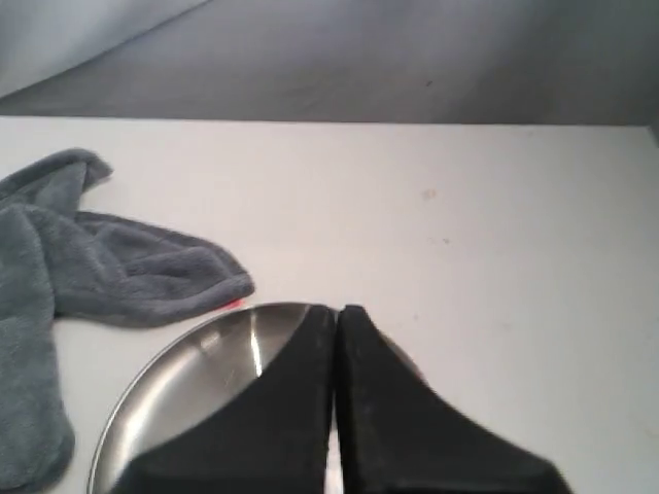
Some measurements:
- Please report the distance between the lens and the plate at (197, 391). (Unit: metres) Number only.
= 0.420
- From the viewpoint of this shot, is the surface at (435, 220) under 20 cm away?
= Nope
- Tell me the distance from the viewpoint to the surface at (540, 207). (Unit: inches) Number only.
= 21.9
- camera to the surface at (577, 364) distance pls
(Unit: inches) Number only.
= 17.0
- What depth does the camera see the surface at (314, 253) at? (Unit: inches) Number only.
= 20.7
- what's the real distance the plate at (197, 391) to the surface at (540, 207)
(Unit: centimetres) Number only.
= 39.7
